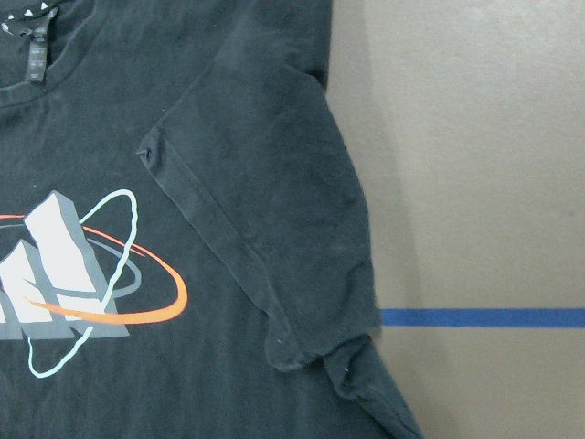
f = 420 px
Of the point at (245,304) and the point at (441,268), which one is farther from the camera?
The point at (245,304)
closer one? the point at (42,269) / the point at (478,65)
The point at (478,65)
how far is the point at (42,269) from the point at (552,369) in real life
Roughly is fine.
Roughly 347 mm
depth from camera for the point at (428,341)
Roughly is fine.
Roughly 231 mm
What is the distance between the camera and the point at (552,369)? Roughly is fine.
Roughly 210 mm
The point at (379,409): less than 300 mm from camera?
Yes
